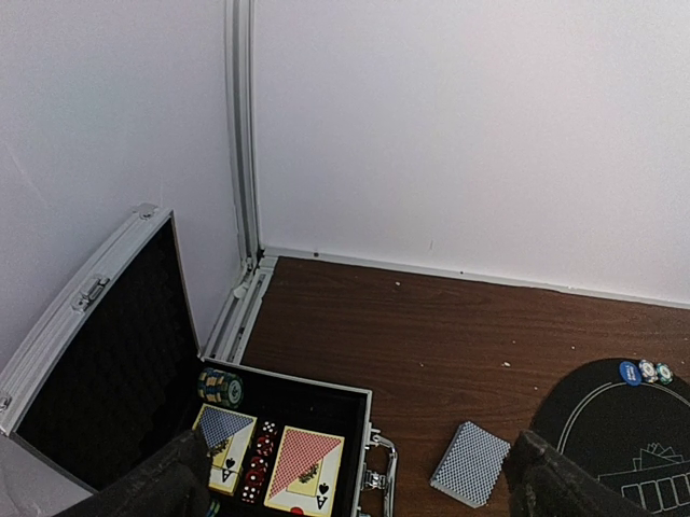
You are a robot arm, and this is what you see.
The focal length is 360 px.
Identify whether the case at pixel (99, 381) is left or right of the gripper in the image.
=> Should be left.
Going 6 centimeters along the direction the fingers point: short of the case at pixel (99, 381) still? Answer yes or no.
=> yes
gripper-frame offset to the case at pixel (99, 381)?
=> It's 18.8 centimeters left, 7.6 centimeters down and 9.4 centimeters forward in the gripper's frame.
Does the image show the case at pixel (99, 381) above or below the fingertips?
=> The case at pixel (99, 381) appears above the fingertips in the image.
